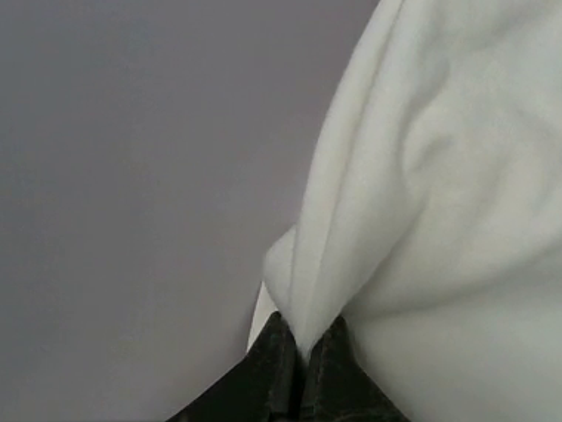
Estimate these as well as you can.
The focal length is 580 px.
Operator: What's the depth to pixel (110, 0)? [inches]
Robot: 5.8 in
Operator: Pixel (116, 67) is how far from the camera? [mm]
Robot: 156 mm
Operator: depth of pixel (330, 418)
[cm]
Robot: 7.8 cm
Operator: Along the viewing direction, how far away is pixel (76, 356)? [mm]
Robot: 186 mm
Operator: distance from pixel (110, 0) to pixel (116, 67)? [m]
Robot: 0.016 m
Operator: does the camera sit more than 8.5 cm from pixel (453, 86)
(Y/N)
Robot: Y
